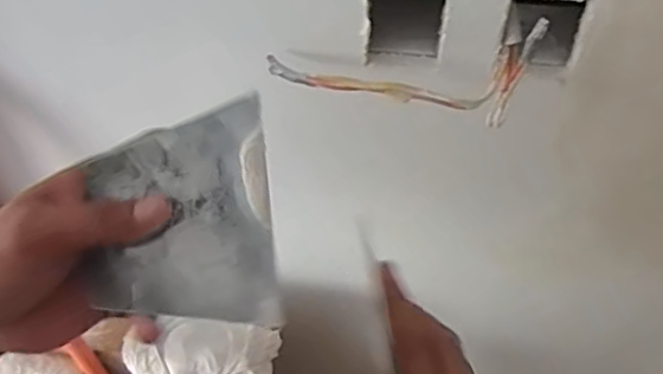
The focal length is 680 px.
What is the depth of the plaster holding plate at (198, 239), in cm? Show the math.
Edges: (253, 93), (253, 324)
Actual span ≈ 11.4 cm
Span in the image = 324 - 93 = 231 px
Depth = focal length × actual span / span in the image = 680 × 11.4 / 231 = 33.6 cm
